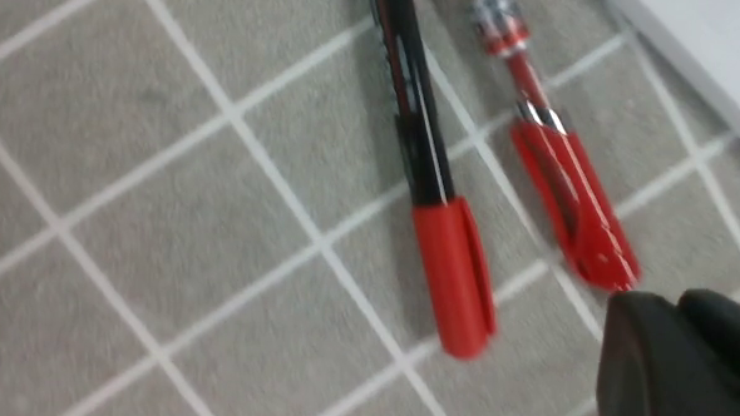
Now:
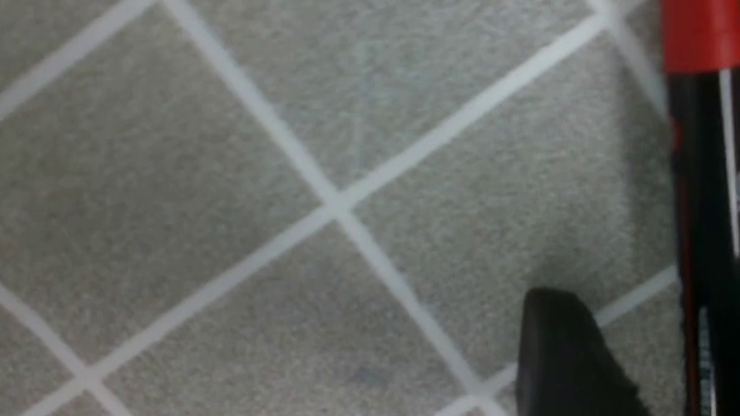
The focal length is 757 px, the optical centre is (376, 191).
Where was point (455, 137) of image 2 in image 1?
out of view
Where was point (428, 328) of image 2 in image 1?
[194, 62]
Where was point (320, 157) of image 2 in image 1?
out of view
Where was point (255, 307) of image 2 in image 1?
[71, 40]
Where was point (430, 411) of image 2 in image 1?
[197, 124]
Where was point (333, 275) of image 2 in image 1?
[127, 19]
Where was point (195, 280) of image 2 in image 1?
[28, 17]
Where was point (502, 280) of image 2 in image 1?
[244, 29]
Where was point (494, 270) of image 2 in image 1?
[239, 22]
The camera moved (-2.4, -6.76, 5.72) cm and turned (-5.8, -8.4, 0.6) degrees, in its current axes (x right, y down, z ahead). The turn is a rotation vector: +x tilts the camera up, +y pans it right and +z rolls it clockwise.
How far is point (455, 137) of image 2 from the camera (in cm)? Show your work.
Match in image 1: out of view, so can't triangulate
Depth by eye ≈ 10.9 cm
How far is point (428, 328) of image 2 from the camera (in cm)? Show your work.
Match in image 1: (194, 62)
Lens distortion: small
Without the rotation = (194, 62) rotated by (5.8, 8.4, -0.6) degrees = (304, -13)
Disparity in y = -13 - 328 = -341 px
Pixels from centre = -13 - 191 = -204 px
Depth = (focal length × move down - pixels from centre × move ahead) / disparity = (757 × (-6.76) - (-204) × 5.72) / (-341) = (-5117.32 - (-1166.88)) / (-341) = -3950.44 / (-341) = 11.6 cm
